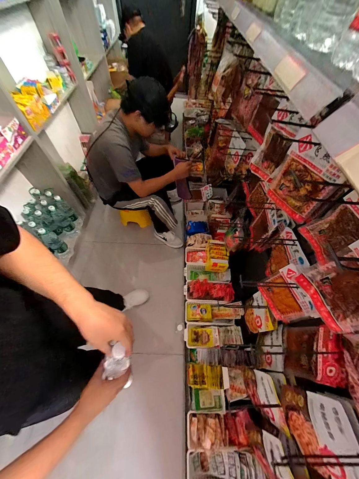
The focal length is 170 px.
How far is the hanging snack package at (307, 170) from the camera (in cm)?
52.0
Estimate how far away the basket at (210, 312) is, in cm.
105.8
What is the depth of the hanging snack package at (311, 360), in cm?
55.1
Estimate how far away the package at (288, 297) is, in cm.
65.2
